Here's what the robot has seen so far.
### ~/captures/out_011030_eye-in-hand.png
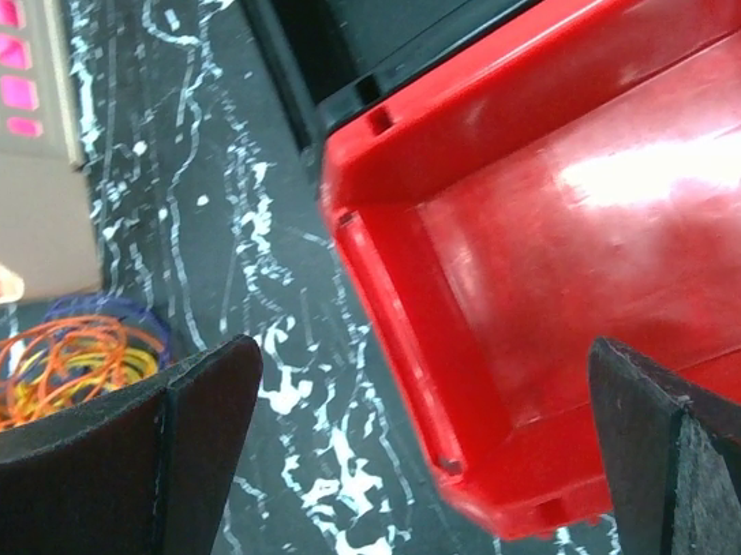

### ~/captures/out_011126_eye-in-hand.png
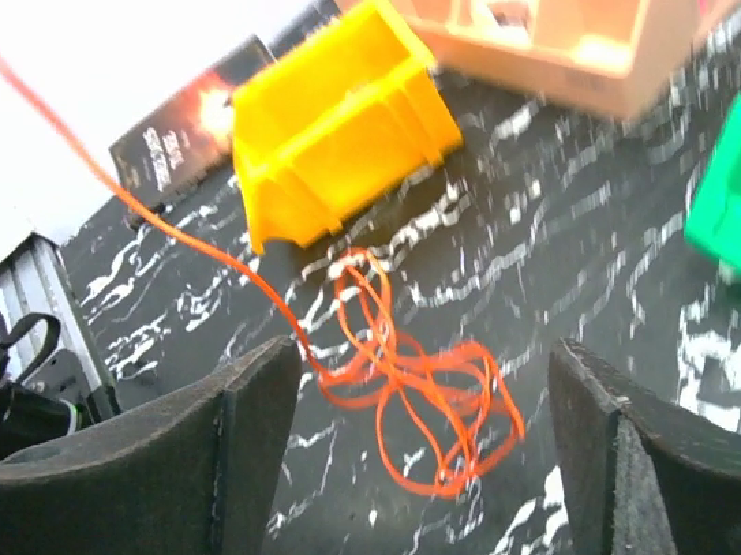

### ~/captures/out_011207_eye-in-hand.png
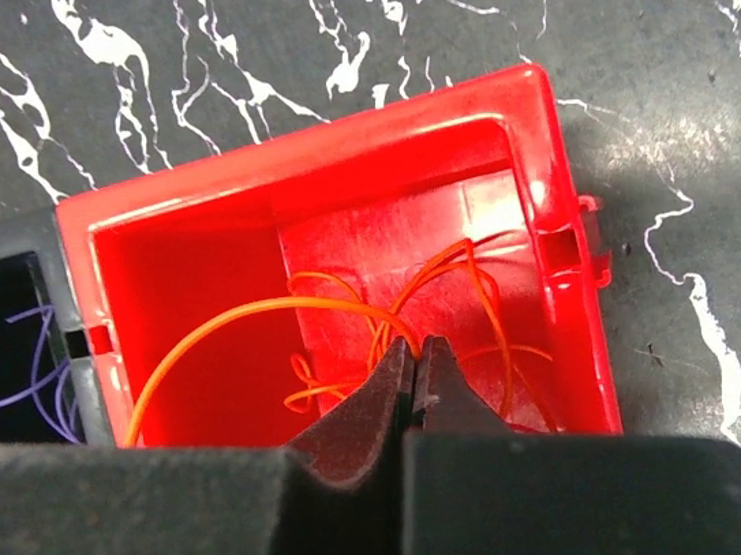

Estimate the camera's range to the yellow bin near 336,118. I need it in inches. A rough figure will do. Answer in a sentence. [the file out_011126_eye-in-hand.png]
From the lens, the yellow bin near 336,118 is about 15 inches away.
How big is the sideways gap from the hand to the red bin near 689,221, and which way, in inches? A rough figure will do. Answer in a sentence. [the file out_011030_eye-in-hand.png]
The side-to-side move that centers the gripper on the red bin near 689,221 is 4 inches to the right.
